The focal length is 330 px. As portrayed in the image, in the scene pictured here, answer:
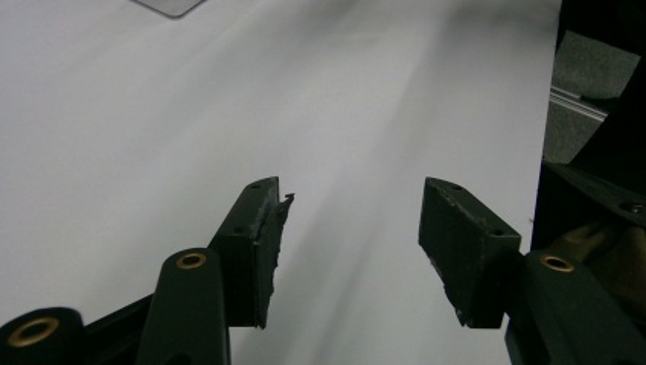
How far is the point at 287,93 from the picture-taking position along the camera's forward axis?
0.244 metres

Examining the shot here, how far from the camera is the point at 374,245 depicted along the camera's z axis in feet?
0.632

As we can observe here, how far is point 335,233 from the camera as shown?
0.194 m

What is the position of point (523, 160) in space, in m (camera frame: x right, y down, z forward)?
(0.144, -0.016, 0.236)

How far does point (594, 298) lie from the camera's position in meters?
0.058

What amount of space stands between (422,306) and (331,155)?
10.7 cm

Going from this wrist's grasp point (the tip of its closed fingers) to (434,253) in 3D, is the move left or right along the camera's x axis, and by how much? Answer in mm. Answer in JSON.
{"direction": "right", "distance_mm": 22}

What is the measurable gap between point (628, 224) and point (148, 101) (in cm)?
41.0

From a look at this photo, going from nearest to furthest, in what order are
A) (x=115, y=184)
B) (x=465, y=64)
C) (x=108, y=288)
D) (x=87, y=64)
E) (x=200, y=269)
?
(x=200, y=269)
(x=108, y=288)
(x=115, y=184)
(x=87, y=64)
(x=465, y=64)

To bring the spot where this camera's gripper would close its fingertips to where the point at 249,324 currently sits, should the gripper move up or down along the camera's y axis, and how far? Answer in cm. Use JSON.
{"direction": "down", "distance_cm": 2.6}

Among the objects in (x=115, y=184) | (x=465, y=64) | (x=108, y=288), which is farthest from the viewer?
(x=465, y=64)

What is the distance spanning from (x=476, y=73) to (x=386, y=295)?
204mm

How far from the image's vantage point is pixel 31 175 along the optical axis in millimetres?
192

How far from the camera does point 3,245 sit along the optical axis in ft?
0.562

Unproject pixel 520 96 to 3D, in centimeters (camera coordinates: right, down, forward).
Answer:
(16.1, -7.1, 26.9)

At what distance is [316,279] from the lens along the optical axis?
7.08 inches

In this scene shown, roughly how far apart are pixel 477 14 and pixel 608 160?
240mm

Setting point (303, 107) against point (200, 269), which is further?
point (303, 107)

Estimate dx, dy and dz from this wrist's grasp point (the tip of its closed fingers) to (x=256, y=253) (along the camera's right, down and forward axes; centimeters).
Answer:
(-2.4, 0.8, -4.0)

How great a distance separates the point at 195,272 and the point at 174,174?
15.4 cm

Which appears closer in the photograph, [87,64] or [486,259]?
[486,259]

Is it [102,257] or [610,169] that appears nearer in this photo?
[102,257]

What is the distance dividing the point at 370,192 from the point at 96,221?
159 millimetres

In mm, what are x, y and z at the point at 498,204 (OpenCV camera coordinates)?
(115, 14, 216)

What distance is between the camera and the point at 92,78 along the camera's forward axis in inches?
9.13

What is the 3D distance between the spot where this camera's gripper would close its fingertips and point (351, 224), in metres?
0.087

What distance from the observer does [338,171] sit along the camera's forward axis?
0.216 metres
